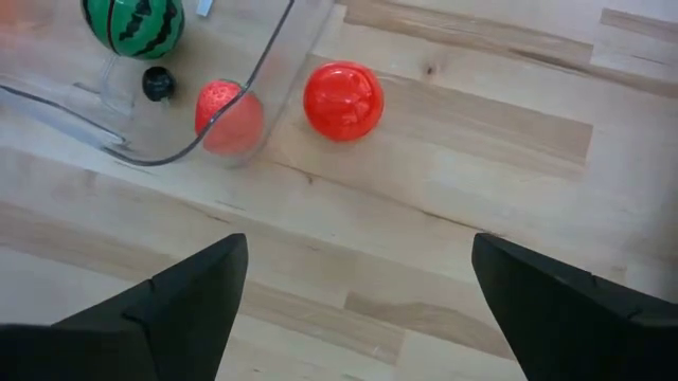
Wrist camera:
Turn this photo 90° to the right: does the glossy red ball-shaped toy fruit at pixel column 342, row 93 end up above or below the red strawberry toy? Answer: below
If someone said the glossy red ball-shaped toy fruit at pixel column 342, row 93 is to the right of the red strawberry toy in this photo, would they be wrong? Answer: no
